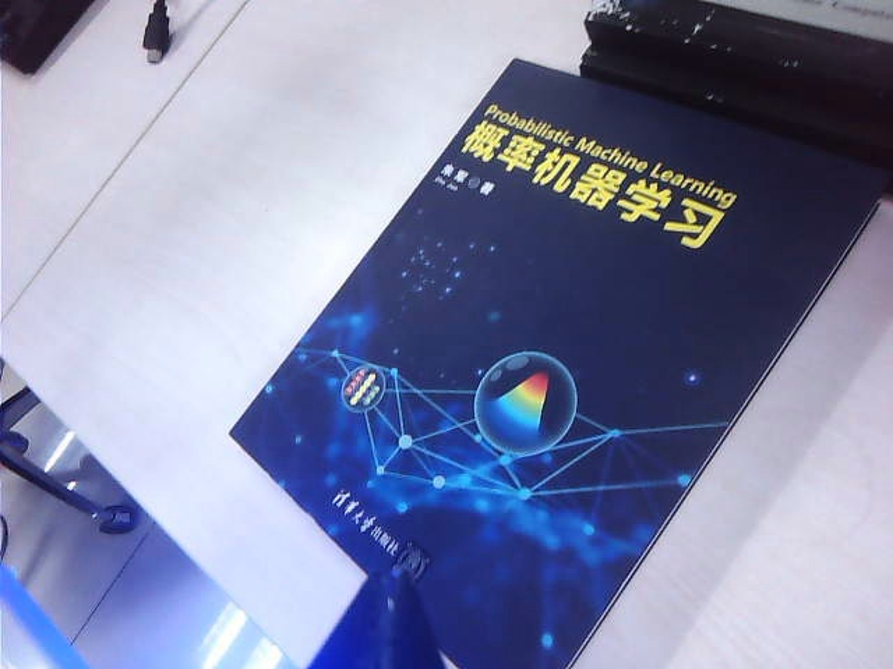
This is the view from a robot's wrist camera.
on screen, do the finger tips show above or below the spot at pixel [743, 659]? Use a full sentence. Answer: The finger tips appear above the spot at pixel [743, 659] in the image.
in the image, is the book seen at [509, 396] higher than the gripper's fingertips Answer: Yes.
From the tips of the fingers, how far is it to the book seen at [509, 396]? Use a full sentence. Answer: The gap between the jaw tips and the book seen at [509, 396] is about 195 millimetres.
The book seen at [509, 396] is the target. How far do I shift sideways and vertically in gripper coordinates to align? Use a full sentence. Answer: In the gripper's own frame, pointing the fingers straight at the book seen at [509, 396] calls for a shift of 31 millimetres to the right and 93 millimetres down.
